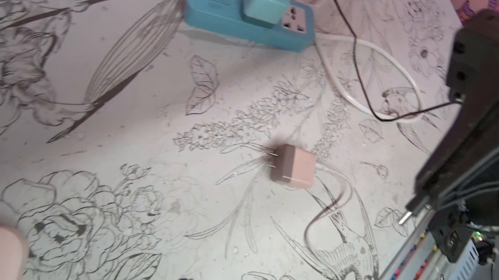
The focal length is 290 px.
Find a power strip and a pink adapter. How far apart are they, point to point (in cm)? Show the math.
Power strip: at (213, 6), depth ≈ 30.9 cm
Pink adapter: at (292, 171), depth ≈ 32.0 cm
Gap in the image plane ≈ 18.9 cm
Depth gap = 32.0 − 30.9 = 1.1 cm
Distance = √(gap in the image plane² + depth gap²) = √(18.9² + 1.1²) = 18.9 cm
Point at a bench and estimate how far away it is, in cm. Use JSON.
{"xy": [117, 106], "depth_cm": 27.5}
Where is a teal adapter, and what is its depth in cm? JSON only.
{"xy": [264, 1], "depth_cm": 29.0}
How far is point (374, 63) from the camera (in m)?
0.458
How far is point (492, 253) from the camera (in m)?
0.498
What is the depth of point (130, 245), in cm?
26.0
